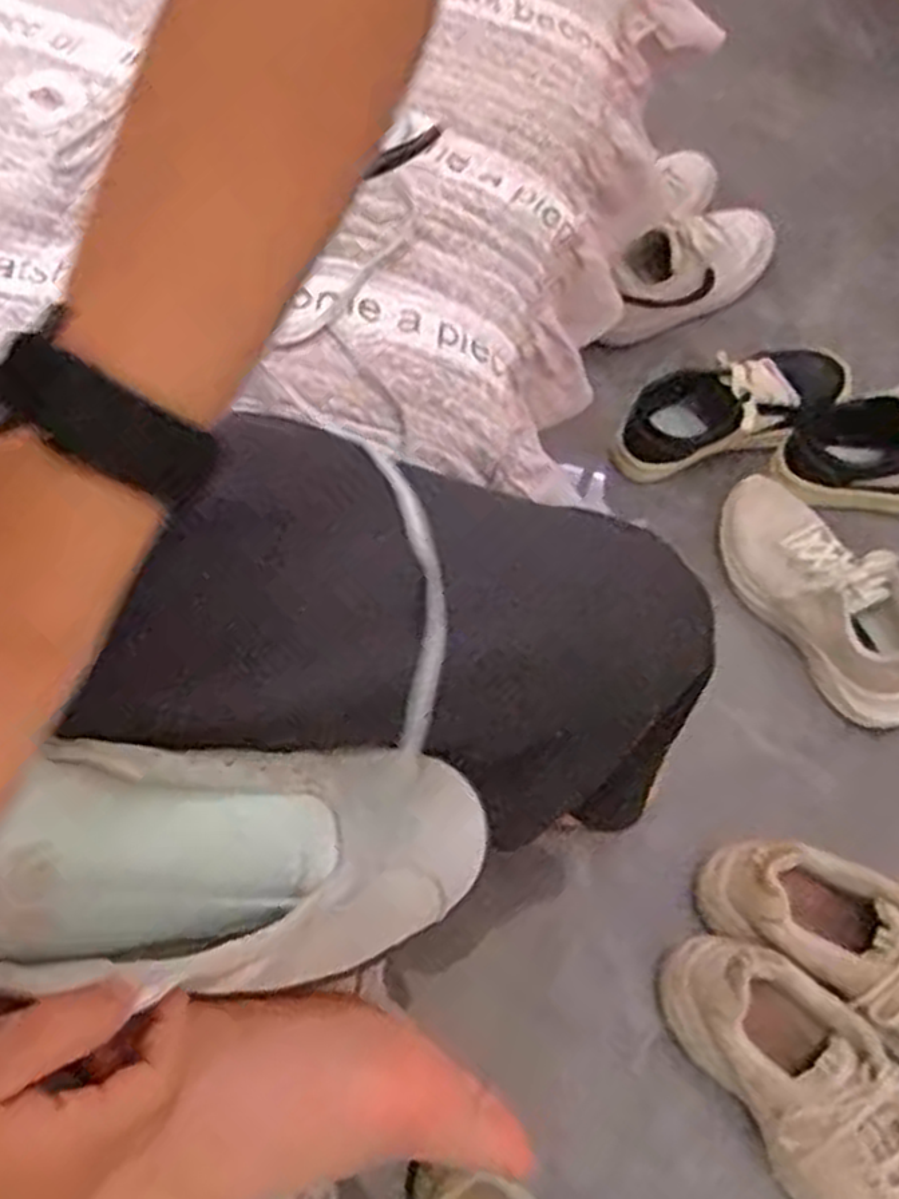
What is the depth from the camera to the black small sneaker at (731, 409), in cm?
96.9
